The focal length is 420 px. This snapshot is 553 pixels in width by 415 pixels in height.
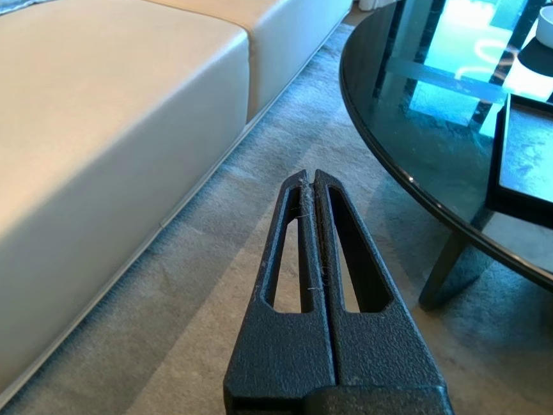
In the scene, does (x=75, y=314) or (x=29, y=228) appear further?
(x=75, y=314)

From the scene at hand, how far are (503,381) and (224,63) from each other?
0.822m

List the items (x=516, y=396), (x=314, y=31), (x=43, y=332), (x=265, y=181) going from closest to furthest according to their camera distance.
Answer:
(x=43, y=332)
(x=516, y=396)
(x=265, y=181)
(x=314, y=31)

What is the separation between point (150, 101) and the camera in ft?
2.144

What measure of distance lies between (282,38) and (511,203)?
28.59 inches

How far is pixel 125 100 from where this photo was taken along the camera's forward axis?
642 millimetres

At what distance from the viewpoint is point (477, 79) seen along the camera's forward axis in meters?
0.723

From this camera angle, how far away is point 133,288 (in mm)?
885

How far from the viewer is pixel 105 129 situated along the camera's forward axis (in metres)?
0.591

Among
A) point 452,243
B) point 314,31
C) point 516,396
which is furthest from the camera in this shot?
point 314,31

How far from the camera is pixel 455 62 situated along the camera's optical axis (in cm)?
75.7

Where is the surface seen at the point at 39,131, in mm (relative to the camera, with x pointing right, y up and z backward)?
(-328, 105, -571)

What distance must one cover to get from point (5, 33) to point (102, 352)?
0.614m

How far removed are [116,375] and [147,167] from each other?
39.2cm

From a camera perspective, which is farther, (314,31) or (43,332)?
(314,31)

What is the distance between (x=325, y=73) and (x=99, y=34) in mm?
890

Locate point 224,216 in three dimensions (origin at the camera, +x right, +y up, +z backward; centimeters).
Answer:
(-13.0, -2.3, -104.1)

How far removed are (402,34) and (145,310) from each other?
0.767 metres

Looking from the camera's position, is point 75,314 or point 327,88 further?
point 327,88

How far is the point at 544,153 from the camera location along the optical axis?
1.882ft

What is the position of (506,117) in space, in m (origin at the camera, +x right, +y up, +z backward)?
(0.339, 0.131, -0.603)

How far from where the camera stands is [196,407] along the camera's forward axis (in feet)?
2.405

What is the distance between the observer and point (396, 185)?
3.713 ft
